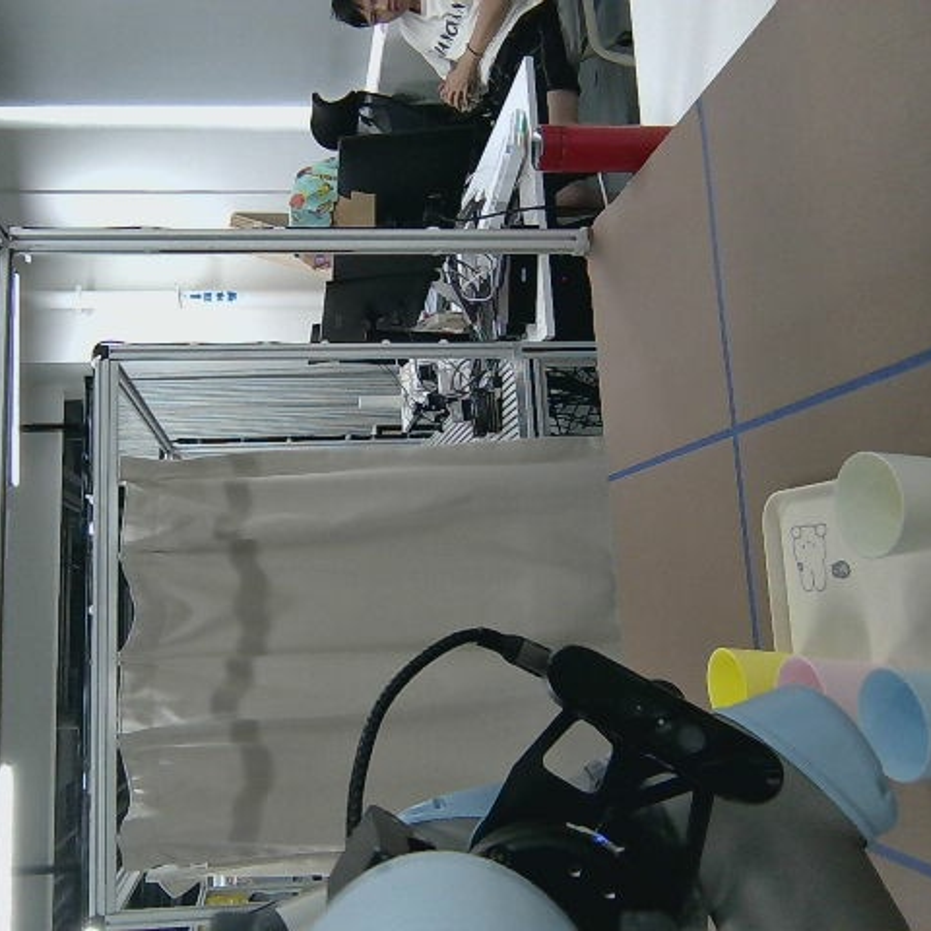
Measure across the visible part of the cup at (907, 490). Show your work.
Actual span ≈ 6.7 cm
Edges: (907, 456), (907, 551)
Apparent span = 551 - 456 = 95 px
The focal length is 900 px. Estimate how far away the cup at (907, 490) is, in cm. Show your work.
Distance = focal length × actual span / apparent span = 900 × 6.7 / 95 = 63.5 cm
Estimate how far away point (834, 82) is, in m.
0.80
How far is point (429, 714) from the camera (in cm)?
188.0
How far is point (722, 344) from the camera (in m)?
1.02
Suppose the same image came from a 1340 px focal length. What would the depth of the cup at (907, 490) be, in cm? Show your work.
Distance = focal length × actual span / apparent span = 1340 × 6.7 / 95 = 94.5 cm
